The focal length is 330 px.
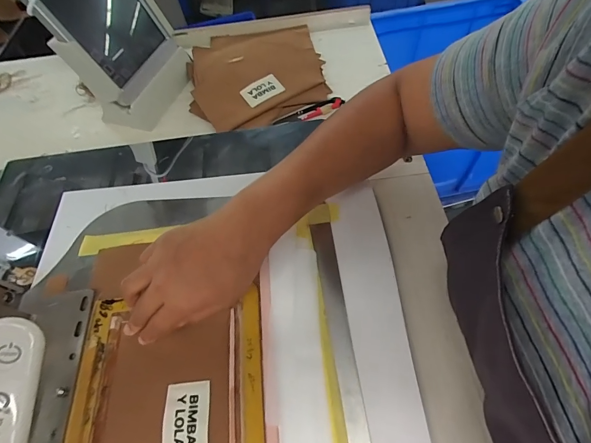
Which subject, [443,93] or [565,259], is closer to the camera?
[565,259]

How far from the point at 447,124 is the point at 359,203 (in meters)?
0.129

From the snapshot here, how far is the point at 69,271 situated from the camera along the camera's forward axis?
0.367 m

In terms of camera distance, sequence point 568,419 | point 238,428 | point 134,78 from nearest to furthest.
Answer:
1. point 568,419
2. point 238,428
3. point 134,78

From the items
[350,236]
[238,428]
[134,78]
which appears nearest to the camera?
[238,428]

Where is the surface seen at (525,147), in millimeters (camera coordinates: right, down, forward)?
(157, -50, 225)

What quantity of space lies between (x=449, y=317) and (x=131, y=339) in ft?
1.025

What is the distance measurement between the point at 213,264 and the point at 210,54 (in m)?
0.437

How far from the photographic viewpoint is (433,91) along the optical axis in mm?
296

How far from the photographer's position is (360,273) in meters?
0.353

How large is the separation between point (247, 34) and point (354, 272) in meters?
0.491

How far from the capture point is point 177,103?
20.65 inches

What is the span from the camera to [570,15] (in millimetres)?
193

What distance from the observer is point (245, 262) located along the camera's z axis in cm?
28.1

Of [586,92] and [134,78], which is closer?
[586,92]

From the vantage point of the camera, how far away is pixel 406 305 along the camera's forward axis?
340mm

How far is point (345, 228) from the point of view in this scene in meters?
0.374

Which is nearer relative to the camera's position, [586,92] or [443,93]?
[586,92]

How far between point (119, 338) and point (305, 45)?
50.8cm

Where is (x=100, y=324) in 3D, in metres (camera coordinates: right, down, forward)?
(-0.194, 0.102, 0.329)

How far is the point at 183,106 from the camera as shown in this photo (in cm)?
52.3

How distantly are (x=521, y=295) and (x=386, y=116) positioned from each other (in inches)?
7.68

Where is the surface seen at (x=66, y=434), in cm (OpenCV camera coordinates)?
(-19.3, 17.9, 27.9)
